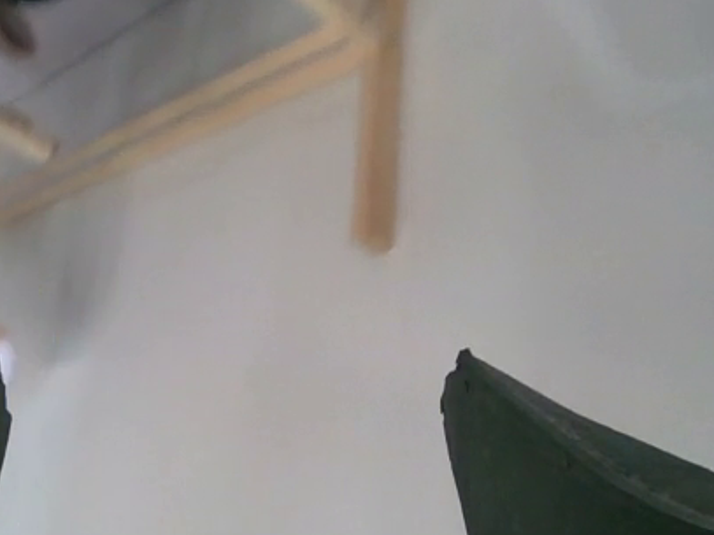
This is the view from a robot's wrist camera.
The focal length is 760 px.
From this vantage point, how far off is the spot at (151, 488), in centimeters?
Close to 47.0 centimeters.
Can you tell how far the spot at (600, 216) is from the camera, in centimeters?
Roughly 35.1 centimeters from the viewpoint.
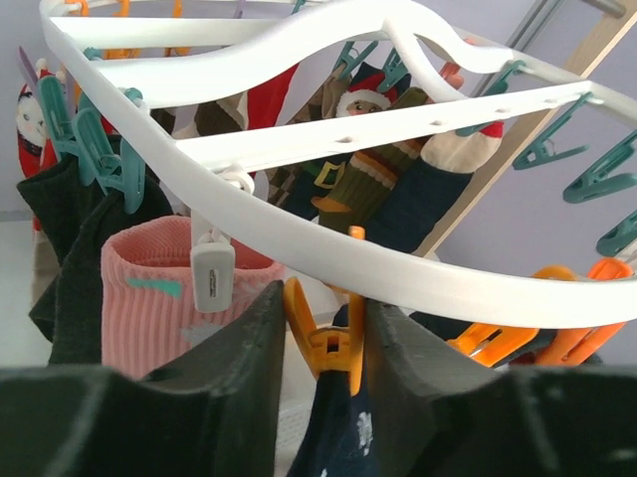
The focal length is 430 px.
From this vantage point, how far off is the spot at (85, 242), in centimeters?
Close to 22.3 centimeters.
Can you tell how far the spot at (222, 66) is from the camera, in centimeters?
Roughly 20.1 centimeters from the viewpoint.
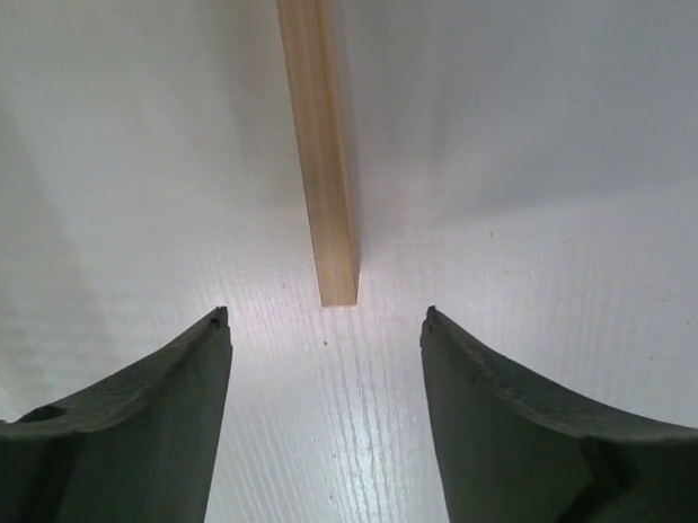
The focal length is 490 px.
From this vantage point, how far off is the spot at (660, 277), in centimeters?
Close to 17.5 centimeters.
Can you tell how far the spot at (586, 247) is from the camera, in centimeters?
Roughly 17.2 centimeters from the viewpoint.
